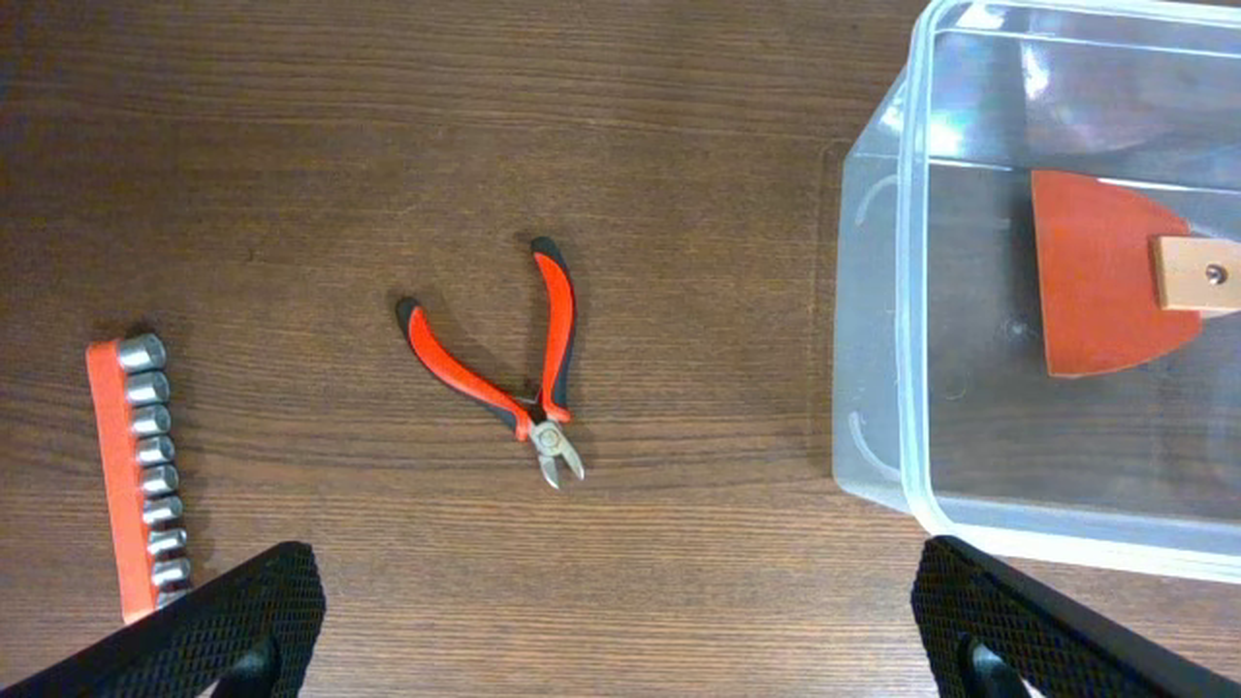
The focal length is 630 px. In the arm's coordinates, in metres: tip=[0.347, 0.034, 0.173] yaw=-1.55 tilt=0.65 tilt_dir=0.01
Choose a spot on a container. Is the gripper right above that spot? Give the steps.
Container: pixel (1071, 472)
Spot straight below the gripper: (614, 508)
Offset right in the image: about 0.206 m
Offset up in the image: about 0.018 m
Image right, in the arm's axes = (cos(yaw), sin(yaw)) = (cos(-1.55), sin(-1.55)) = (0.021, -1.000)
Image up, in the arm's axes = (-sin(yaw), cos(yaw)) = (1.000, 0.021)
Move = offset right * image right + offset up * image up = 0.206 * (0.021, -1.000) + 0.018 * (1.000, 0.021) = (0.022, -0.206) m
Target = tip + move = (0.347, 0.034) + (0.022, -0.206) = (0.369, -0.172) m
Distance to move = sqrt(0.022^2 + (-0.206)^2) = 0.207 m
Lined up (within 0.02 m)? 0.207 >= 0.02, so no
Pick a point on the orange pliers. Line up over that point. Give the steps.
Orange pliers: pixel (536, 415)
Spot straight below the gripper: (614, 508)
Offset right in the image: about -0.035 m
Offset up in the image: about 0.040 m
Image right, in the arm's axes = (cos(yaw), sin(yaw)) = (cos(-1.55), sin(-1.55)) = (0.021, -1.000)
Image up, in the arm's axes = (-sin(yaw), cos(yaw)) = (1.000, 0.021)
Move = offset right * image right + offset up * image up = -0.035 * (0.021, -1.000) + 0.040 * (1.000, 0.021) = (0.039, 0.036) m
Target = tip + move = (0.347, 0.034) + (0.039, 0.036) = (0.386, 0.070) m
Distance to move = sqrt(0.039^2 + 0.036^2) = 0.053 m
Lined up before the move (within 0.02 m)? 0.053 >= 0.02, so no
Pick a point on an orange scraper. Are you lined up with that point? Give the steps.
Orange scraper: pixel (1135, 278)
Spot straight below the gripper: (614, 508)
Offset right in the image: about 0.246 m
Offset up in the image: about 0.109 m
Image right, in the arm's axes = (cos(yaw), sin(yaw)) = (cos(-1.55), sin(-1.55)) = (0.021, -1.000)
Image up, in the arm's axes = (-sin(yaw), cos(yaw)) = (1.000, 0.021)
Move = offset right * image right + offset up * image up = 0.246 * (0.021, -1.000) + 0.109 * (1.000, 0.021) = (0.114, -0.244) m
Target = tip + move = (0.347, 0.034) + (0.114, -0.244) = (0.461, -0.210) m
Distance to move = sqrt(0.114^2 + (-0.244)^2) = 0.269 m
Lined up (within 0.02 m)? 0.269 >= 0.02, so no
